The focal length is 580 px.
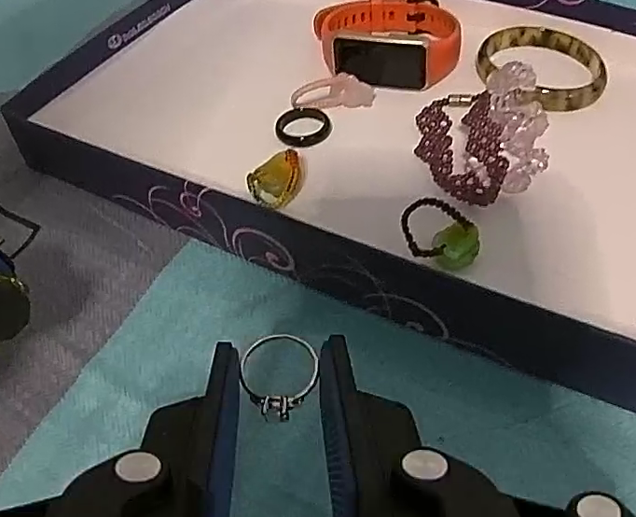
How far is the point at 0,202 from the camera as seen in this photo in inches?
8.80

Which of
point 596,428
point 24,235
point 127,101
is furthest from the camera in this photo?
point 127,101

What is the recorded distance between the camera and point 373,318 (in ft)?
0.559

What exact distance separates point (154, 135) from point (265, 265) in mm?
95

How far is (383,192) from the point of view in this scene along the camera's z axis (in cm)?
20.3

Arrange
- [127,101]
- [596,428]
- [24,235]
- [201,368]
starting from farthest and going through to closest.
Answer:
[127,101], [24,235], [201,368], [596,428]

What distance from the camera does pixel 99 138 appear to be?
241 mm

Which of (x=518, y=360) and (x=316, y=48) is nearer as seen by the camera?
(x=518, y=360)

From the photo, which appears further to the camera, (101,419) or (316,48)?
(316,48)

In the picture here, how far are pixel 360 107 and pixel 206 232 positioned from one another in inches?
3.60

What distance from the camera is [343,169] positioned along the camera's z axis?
213 millimetres

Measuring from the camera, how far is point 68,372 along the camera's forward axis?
0.167 meters

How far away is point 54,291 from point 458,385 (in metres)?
0.139

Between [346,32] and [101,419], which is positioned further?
[346,32]

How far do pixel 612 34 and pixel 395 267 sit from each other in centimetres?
18.7

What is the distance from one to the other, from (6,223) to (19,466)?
11.2 cm

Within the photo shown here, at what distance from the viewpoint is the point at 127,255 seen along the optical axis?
198mm

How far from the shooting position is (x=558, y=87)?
0.235 m

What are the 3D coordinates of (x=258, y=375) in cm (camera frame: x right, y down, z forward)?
(-1.7, 3.4, 16.2)

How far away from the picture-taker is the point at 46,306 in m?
0.185

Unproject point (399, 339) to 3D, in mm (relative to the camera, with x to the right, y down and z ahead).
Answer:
(24, 24, 165)

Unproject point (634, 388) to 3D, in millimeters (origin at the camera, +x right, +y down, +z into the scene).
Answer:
(83, 35, 131)

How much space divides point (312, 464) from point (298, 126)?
0.458ft
